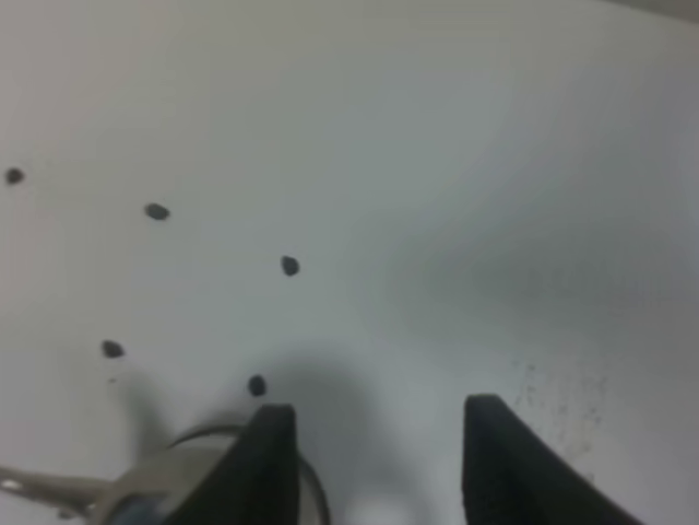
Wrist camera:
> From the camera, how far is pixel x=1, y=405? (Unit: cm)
32 centimeters, roughly.
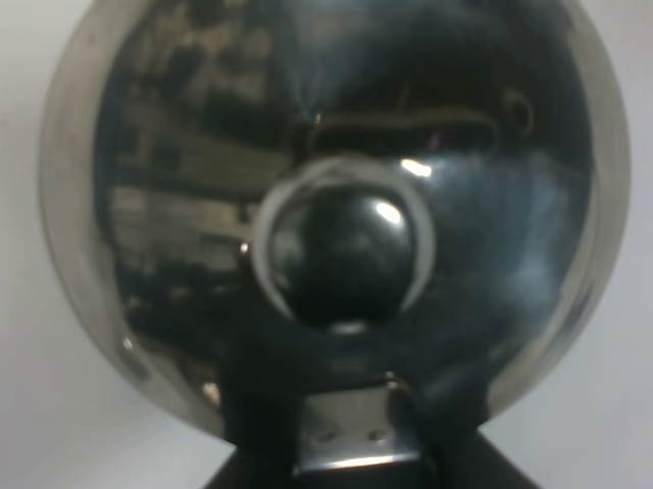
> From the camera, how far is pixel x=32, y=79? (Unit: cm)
16 centimeters, roughly.
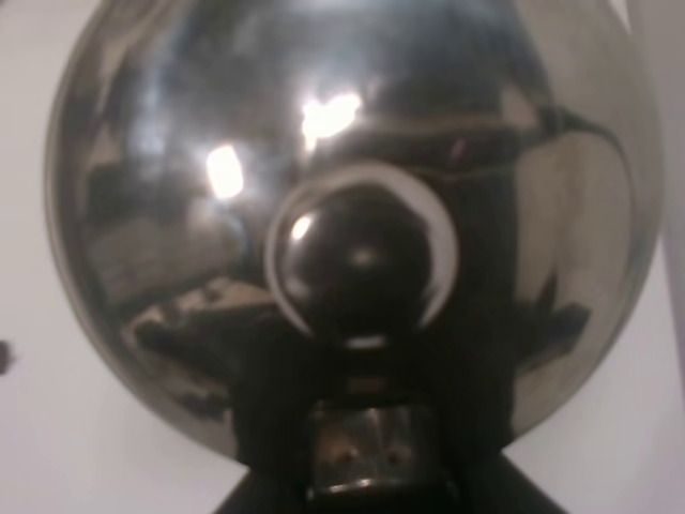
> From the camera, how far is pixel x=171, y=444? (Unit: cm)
23 centimeters, roughly.
